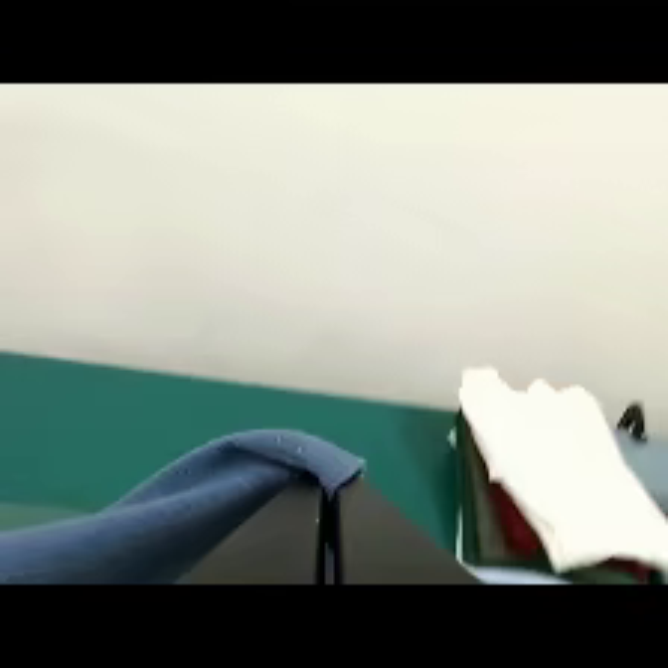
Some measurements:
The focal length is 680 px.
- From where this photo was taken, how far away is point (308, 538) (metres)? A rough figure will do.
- ~0.12m
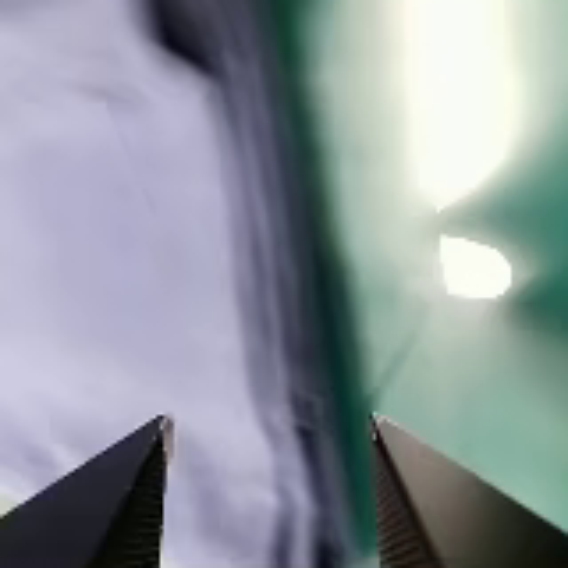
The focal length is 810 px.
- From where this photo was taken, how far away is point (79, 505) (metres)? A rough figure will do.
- ~0.12m
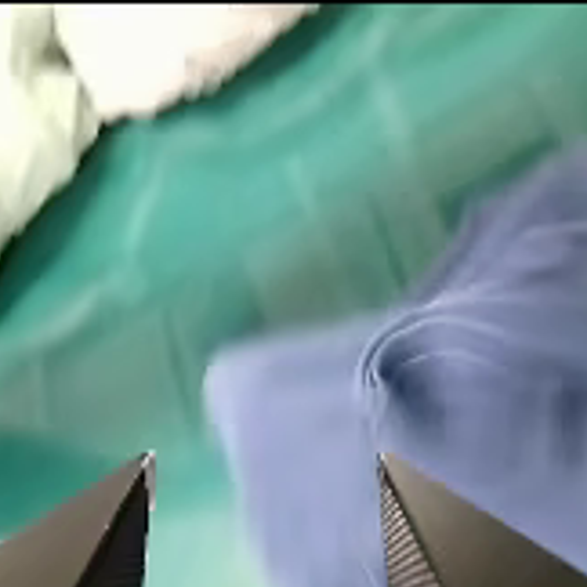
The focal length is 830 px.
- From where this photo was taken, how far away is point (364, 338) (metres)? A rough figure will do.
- ~0.35m
